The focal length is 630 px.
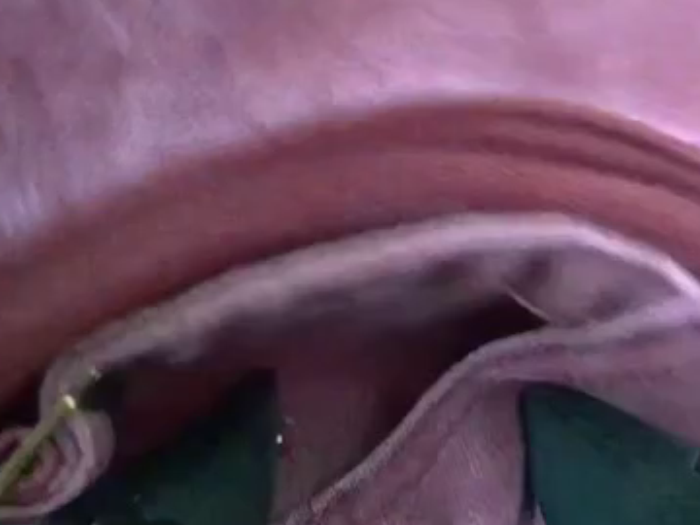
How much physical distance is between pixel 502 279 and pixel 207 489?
0.059m

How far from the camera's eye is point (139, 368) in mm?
103

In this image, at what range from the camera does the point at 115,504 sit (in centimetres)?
6.0

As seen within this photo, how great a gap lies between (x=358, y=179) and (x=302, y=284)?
25 millimetres

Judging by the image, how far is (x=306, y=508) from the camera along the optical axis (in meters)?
0.104

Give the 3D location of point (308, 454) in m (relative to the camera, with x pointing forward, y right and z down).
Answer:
(0.107, -0.007, 0.033)

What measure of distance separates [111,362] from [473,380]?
0.060 m

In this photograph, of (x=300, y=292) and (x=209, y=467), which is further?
(x=300, y=292)

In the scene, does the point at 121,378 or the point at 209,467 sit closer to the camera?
the point at 209,467

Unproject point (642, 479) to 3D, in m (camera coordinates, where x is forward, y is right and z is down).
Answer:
(0.070, 0.033, 0.025)

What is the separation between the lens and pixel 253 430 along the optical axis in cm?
8.4

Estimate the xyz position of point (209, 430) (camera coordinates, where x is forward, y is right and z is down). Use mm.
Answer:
(78, -18, 21)

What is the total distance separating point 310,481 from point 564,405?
4.4 cm

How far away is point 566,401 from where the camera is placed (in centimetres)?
9.2

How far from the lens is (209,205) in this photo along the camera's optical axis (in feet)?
0.365

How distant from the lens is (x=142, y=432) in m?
0.105

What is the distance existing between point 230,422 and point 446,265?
0.043 metres

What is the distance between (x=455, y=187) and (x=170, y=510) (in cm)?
7.7

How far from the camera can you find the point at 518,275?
0.103 m

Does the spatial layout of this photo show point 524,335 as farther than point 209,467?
Yes

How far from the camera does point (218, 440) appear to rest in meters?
0.076
